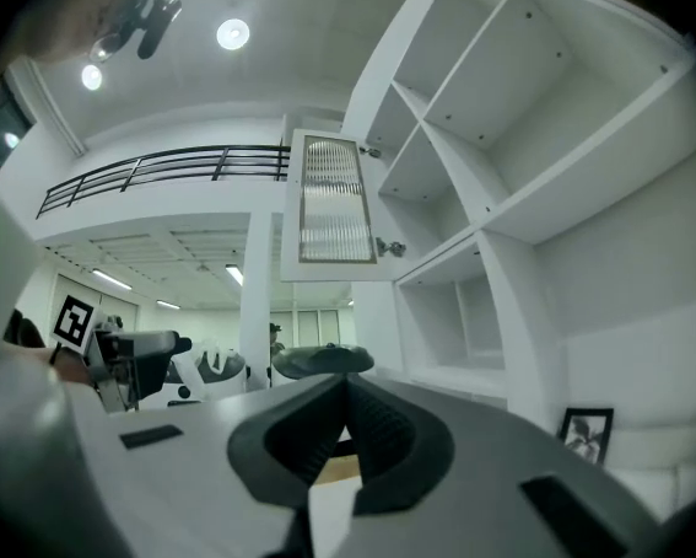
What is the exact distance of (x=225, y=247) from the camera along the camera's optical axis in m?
2.621

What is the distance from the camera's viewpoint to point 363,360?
0.851 m

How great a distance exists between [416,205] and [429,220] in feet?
0.233

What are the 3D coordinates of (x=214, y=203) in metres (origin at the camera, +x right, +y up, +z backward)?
(-1.387, 0.793, -1.594)

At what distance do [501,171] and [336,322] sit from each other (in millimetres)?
5394

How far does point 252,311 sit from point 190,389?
92.9cm

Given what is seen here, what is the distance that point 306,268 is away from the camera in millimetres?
453

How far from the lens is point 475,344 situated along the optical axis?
1.595 feet

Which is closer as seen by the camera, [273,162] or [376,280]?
[376,280]

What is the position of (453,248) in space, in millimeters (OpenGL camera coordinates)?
(197, 57, -317)

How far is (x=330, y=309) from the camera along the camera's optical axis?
5.535 meters

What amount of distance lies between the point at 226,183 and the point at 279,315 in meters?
4.052

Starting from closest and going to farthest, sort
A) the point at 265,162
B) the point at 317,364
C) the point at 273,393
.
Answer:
1. the point at 273,393
2. the point at 317,364
3. the point at 265,162

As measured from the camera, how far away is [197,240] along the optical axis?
232.5 centimetres

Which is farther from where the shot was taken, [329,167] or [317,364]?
[317,364]

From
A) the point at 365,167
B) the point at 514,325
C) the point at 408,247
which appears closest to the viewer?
the point at 514,325

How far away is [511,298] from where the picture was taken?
0.230 meters

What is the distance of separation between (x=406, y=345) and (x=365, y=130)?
1672 mm

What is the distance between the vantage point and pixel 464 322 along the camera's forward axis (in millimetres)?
519

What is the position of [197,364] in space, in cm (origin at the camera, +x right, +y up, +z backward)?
(-61.7, -34.8, -58.6)

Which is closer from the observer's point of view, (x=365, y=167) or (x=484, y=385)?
(x=484, y=385)

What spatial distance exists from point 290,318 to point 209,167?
4204mm

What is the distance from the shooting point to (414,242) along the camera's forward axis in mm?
573
